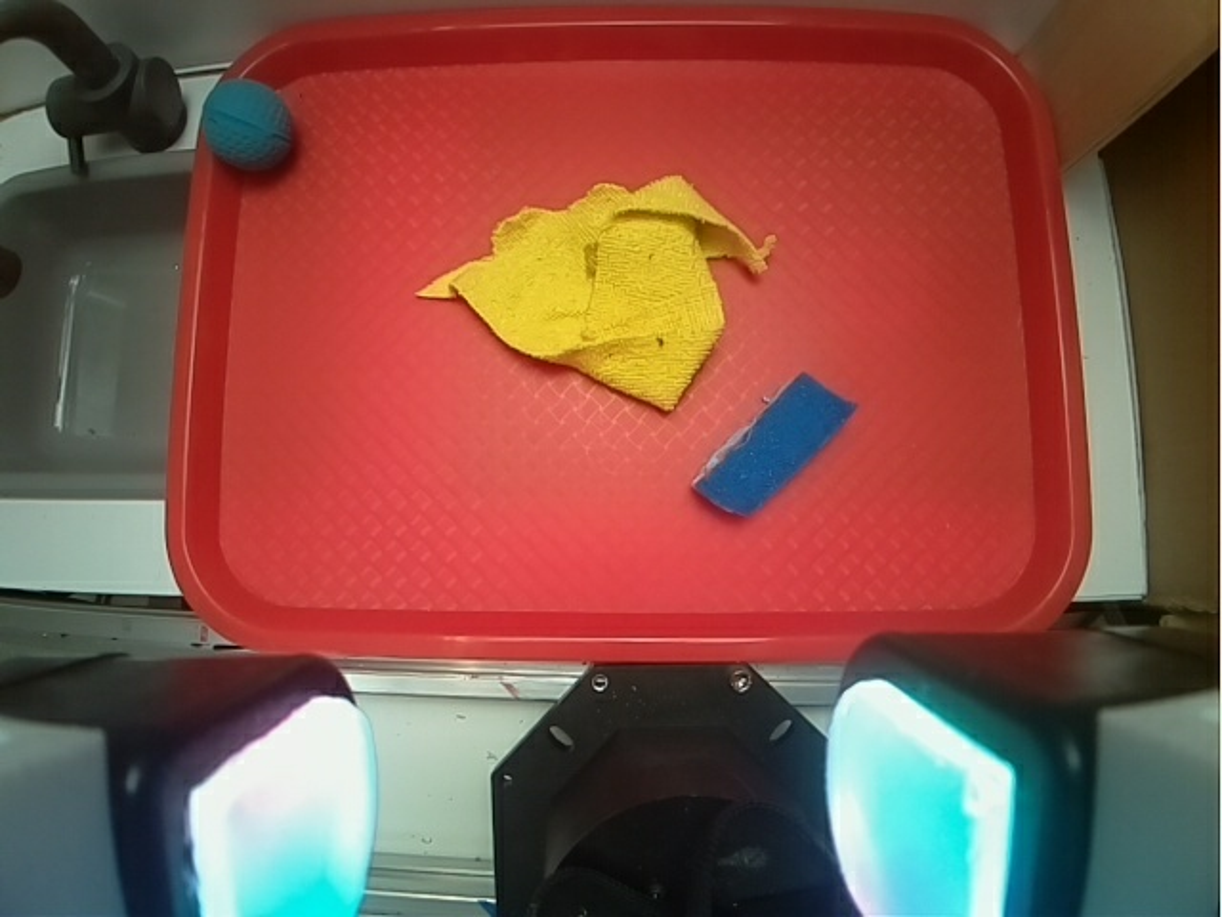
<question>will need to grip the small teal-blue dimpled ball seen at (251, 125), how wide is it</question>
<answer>1.8 inches</answer>
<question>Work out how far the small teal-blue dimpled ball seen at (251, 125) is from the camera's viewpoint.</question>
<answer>11.9 inches</answer>
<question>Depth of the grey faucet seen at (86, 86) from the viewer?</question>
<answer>11.1 inches</answer>
